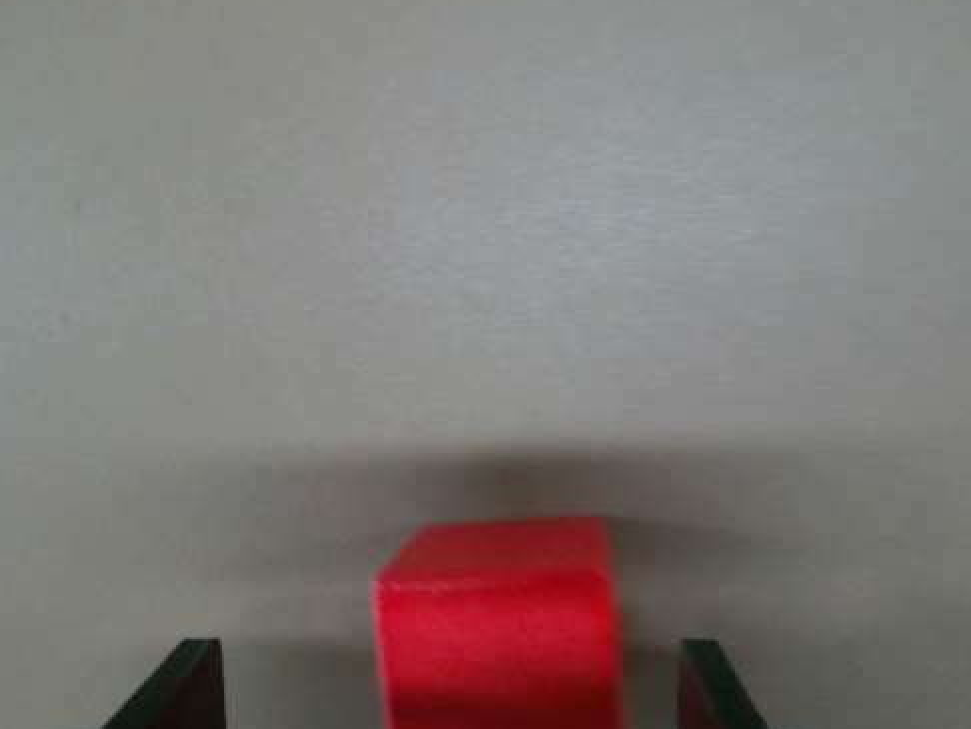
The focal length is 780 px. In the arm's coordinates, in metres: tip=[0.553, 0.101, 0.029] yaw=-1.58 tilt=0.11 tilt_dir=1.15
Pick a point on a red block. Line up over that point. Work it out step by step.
Red block: at (498, 628)
Spot straight below the gripper: (453, 658)
Error right in the image ≈ 0.012 m
Error up in the image ≈ 0.013 m
Image right, in the arm's axes = (cos(yaw), sin(yaw)) = (cos(-1.58), sin(-1.58)) = (-0.009, -1.000)
Image up, in the arm's axes = (-sin(yaw), cos(yaw)) = (1.000, -0.009)
Move = error right × image right + error up × image up = 0.012 × (-0.009, -1.000) + 0.013 × (1.000, -0.009) = (0.013, -0.012) m
Target = tip + move = (0.553, 0.101) + (0.013, -0.012) = (0.566, 0.089) m
Length of the move = √(0.013² + (-0.012)²) = 0.018 m
Already lined up (within 0.02 m)? 0.018 < 0.02, so yes
